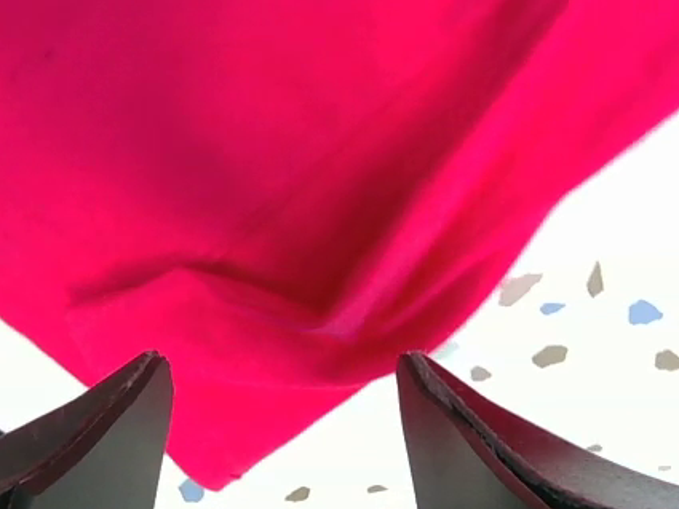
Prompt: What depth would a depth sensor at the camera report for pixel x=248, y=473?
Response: The camera is separated from pixel x=248, y=473 by 0.275 m.

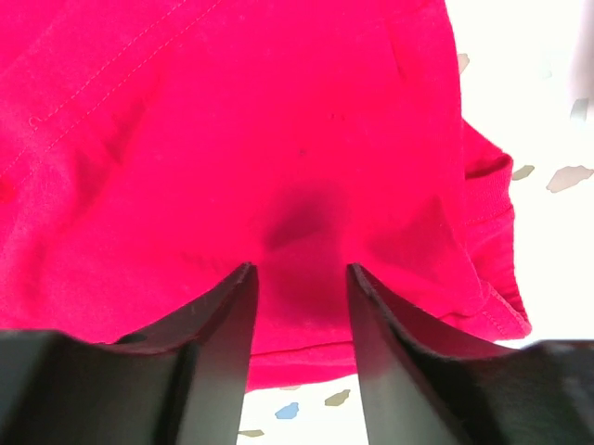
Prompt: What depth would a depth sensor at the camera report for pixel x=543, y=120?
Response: The camera is separated from pixel x=543, y=120 by 0.153 m.

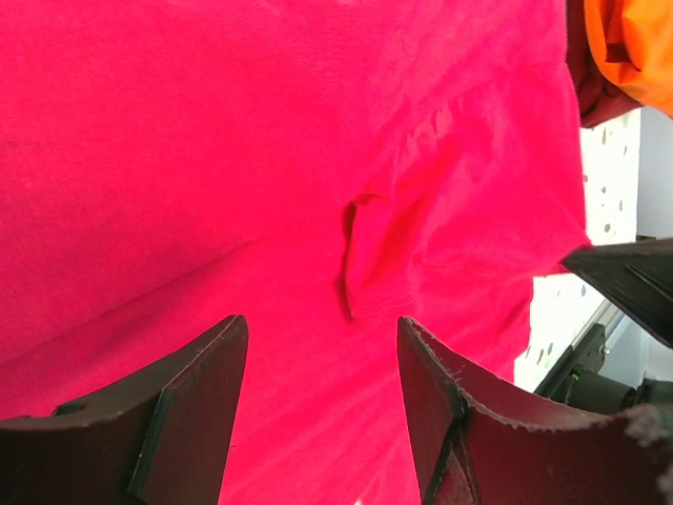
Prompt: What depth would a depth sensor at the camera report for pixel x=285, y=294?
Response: The camera is separated from pixel x=285, y=294 by 0.214 m.

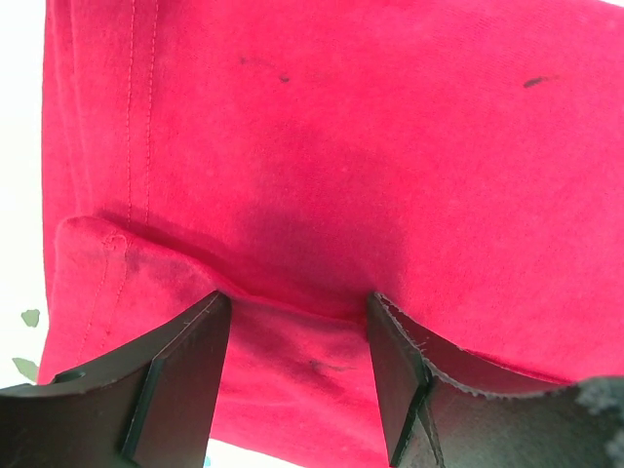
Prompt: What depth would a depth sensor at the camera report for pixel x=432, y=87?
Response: The camera is separated from pixel x=432, y=87 by 0.117 m.

